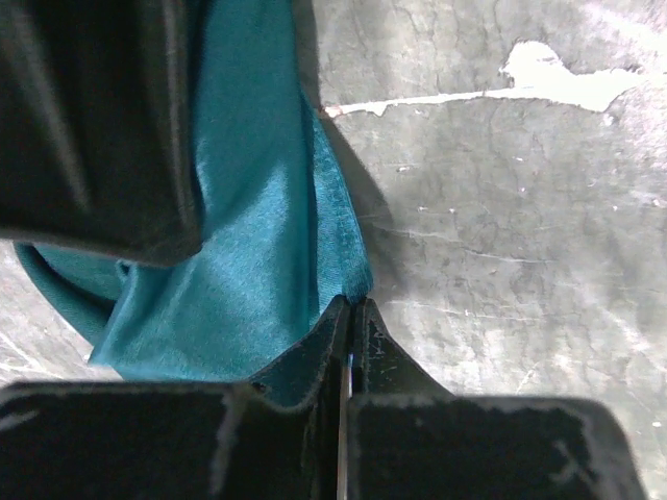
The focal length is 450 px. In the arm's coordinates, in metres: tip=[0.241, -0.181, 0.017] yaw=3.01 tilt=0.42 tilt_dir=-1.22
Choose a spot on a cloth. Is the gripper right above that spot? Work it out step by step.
Cloth: pixel (190, 322)
Where the gripper would land: (363, 288)
Error right in the image ~ -0.061 m
Error up in the image ~ -0.013 m
Image right, in the arm's axes = (cos(yaw), sin(yaw)) = (cos(3.01), sin(3.01)) = (-0.991, 0.131)
Image up, in the arm's axes = (-sin(yaw), cos(yaw)) = (-0.131, -0.991)
Move = error right * image right + error up * image up = -0.061 * (-0.991, 0.131) + (-0.013) * (-0.131, -0.991) = (0.062, 0.005) m
Target = tip + move = (0.241, -0.181) + (0.062, 0.005) = (0.303, -0.176) m
Length of the move = sqrt(0.062**2 + 0.005**2) = 0.062 m
Lined up (within 0.02 m)? 0.062 >= 0.02, so no
